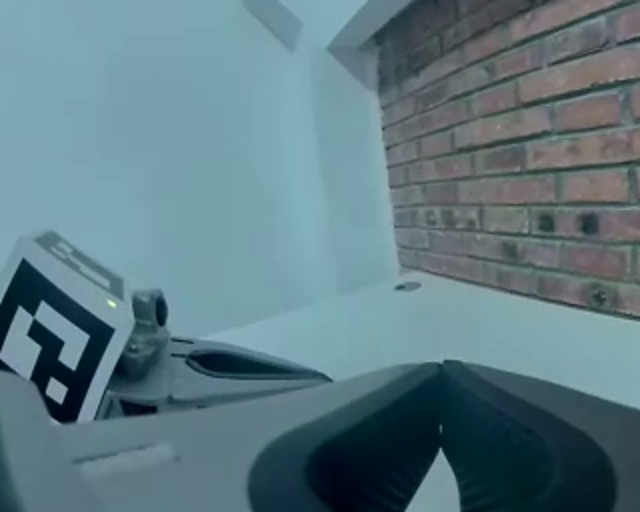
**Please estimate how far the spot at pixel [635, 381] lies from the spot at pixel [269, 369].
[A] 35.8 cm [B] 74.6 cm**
[A] 35.8 cm

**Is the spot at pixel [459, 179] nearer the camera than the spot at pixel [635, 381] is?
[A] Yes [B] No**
[B] No

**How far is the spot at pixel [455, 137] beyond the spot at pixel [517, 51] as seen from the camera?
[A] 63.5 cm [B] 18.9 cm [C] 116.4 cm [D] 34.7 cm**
[B] 18.9 cm

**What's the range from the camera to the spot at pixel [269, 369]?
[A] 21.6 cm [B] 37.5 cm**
[A] 21.6 cm

